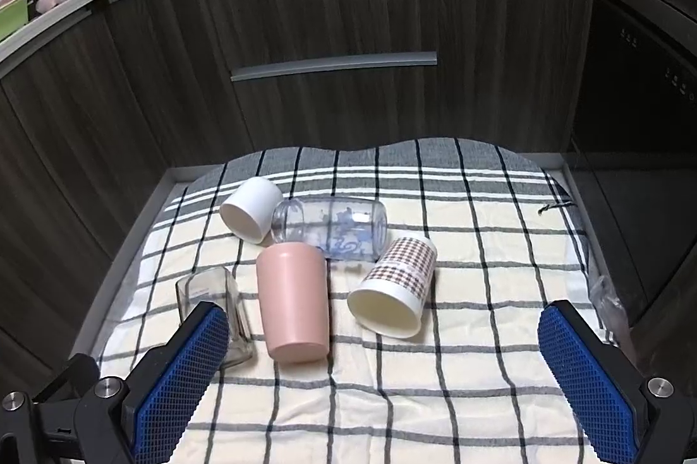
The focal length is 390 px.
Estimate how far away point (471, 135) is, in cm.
116.7
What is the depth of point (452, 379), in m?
0.337
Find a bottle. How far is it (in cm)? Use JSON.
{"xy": [344, 227], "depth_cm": 42.4}
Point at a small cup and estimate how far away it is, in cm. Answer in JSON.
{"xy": [245, 213], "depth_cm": 44.5}
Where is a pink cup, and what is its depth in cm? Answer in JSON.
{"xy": [290, 269], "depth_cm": 37.0}
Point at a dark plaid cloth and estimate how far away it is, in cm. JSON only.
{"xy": [435, 455], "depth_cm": 28.3}
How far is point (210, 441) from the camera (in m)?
0.295
